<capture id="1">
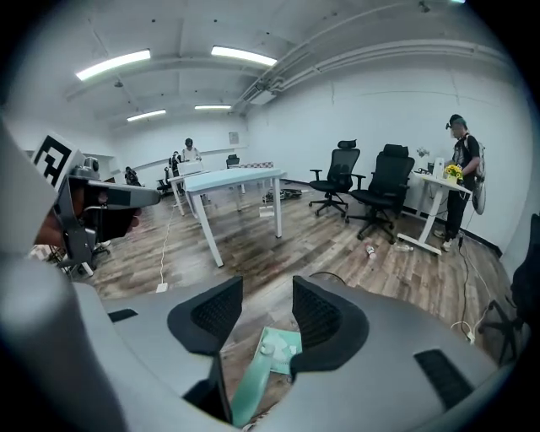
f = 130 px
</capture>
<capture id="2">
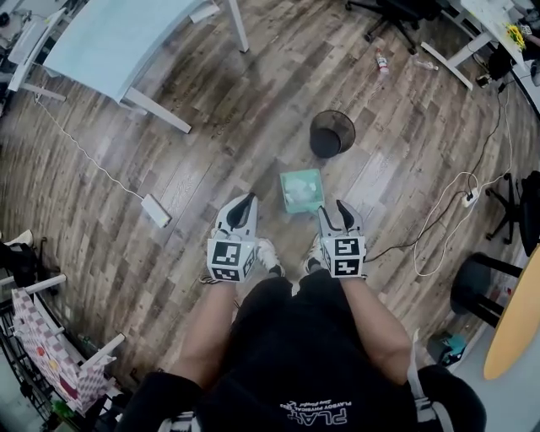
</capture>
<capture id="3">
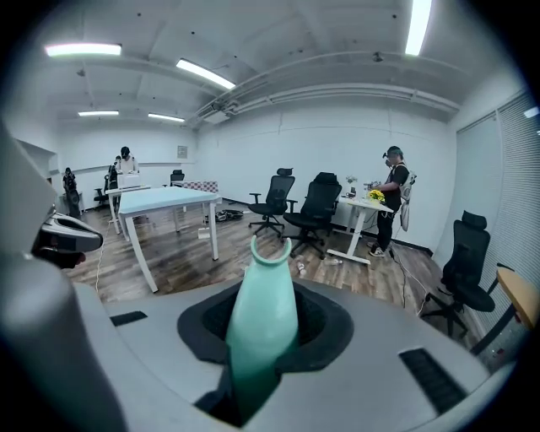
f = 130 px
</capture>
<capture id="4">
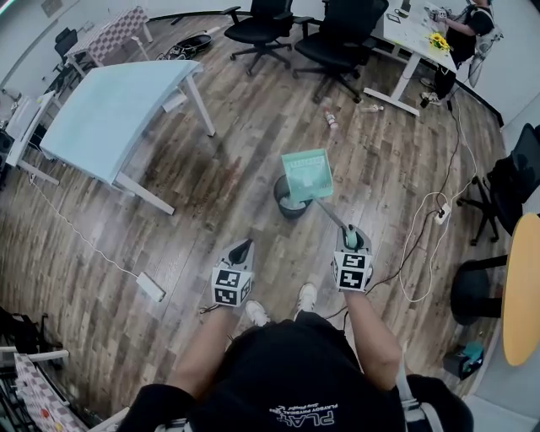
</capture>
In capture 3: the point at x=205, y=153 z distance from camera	4.8 m.
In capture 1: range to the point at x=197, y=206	0.8 m.
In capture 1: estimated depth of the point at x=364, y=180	2.2 m.
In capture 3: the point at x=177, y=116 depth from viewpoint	3.4 m.
